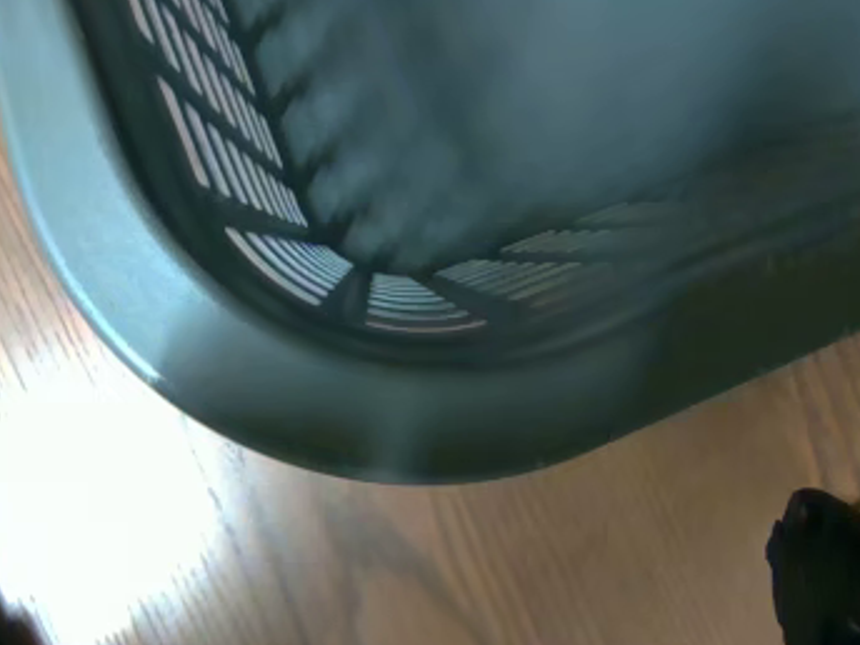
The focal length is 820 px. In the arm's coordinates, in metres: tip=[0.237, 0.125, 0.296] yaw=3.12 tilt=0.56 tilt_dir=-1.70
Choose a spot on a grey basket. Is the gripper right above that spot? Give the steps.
Grey basket: at (196, 378)
Spot straight below the gripper: (346, 467)
Gap right in the image ≈ -0.027 m
Gap up in the image ≈ 0.016 m
Image right, in the arm's axes = (cos(yaw), sin(yaw)) = (cos(3.12), sin(3.12)) = (-1.000, 0.022)
Image up, in the arm's axes = (-sin(yaw), cos(yaw)) = (-0.022, -1.000)
Move = gap right * image right + gap up * image up = -0.027 * (-1.000, 0.022) + 0.016 * (-0.022, -1.000) = (0.027, -0.017) m
Target = tip + move = (0.237, 0.125) + (0.027, -0.017) = (0.264, 0.108) m
Length of the move = sqrt(0.027^2 + (-0.017)^2) = 0.032 m
Lined up (within 0.02 m)? 0.032 >= 0.02, so no
